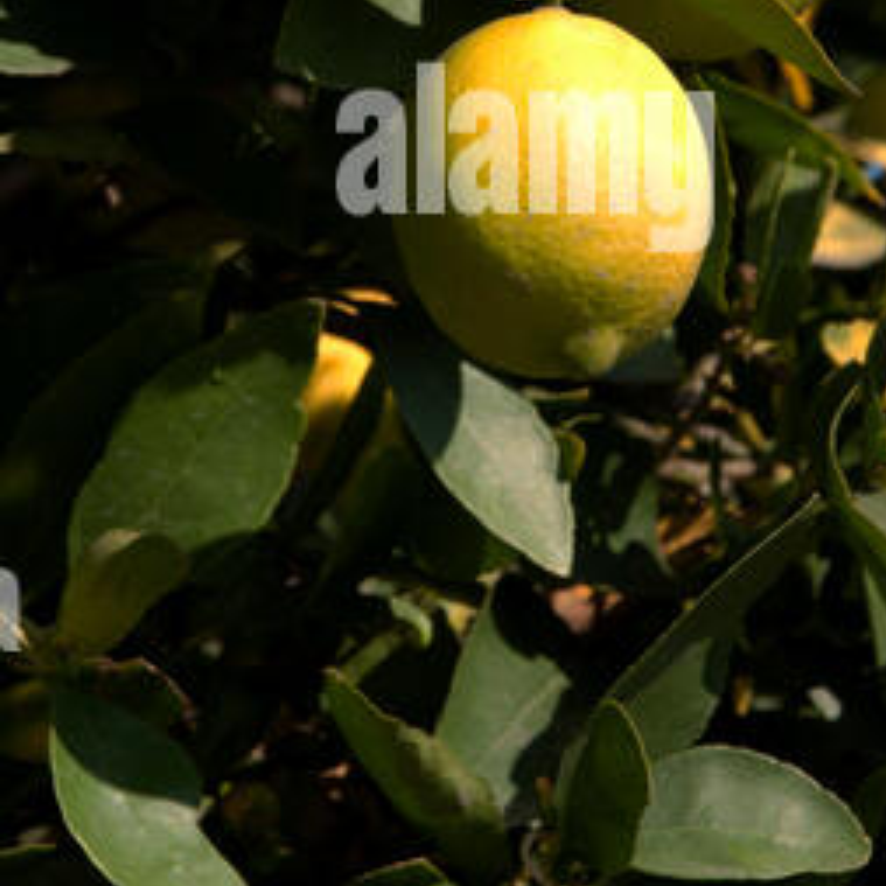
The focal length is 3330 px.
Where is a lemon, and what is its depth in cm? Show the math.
Position in the image: (558, 197)
Edges: (544, 376), (572, 15)
Apparent size = sqrt((572 - 544)**2 + (376 - 15)**2) = 362 px
Physical size ~ 7.3 cm
Distance = focal length * physical size / apparent size = 3330 * 7.3 / 362 = 67.2 cm
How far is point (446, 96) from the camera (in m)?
0.684
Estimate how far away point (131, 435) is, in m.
0.750
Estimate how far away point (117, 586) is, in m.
0.734
